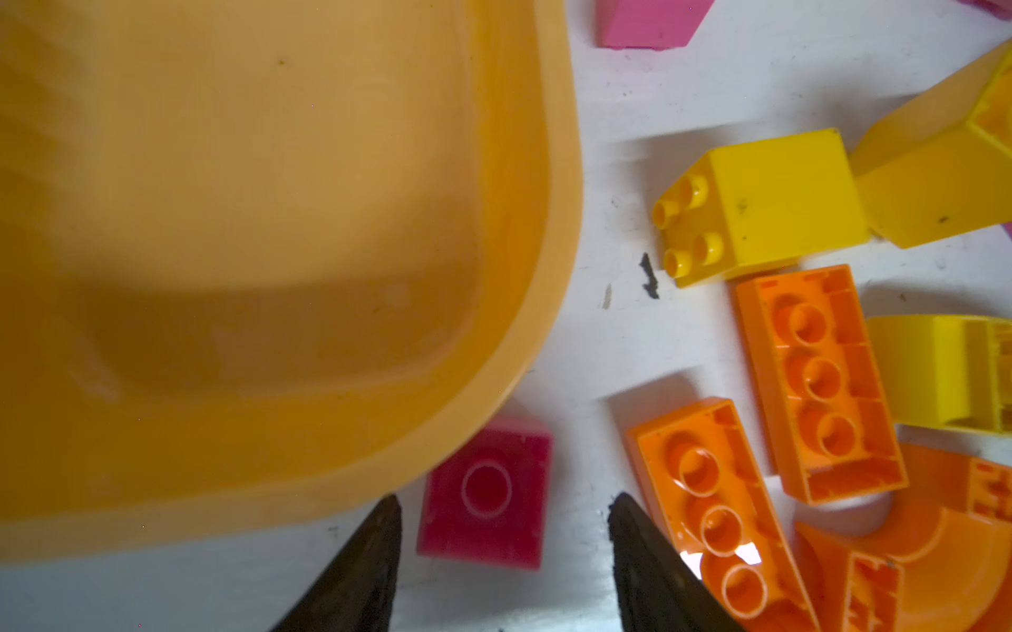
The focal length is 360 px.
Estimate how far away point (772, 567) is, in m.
0.105
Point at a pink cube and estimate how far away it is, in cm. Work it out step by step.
Position in the image: (486, 490)
Opposite edges: (427, 481), (547, 497)
Size in pixels = √((547 - 427)² + (497 - 481)²) = 121 px
True size ≈ 3.2 cm
Distance from the camera = focal length × true size / size in pixels = 360 × 3.2 / 121 = 9.5 cm
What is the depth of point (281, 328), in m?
0.114
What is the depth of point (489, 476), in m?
0.097
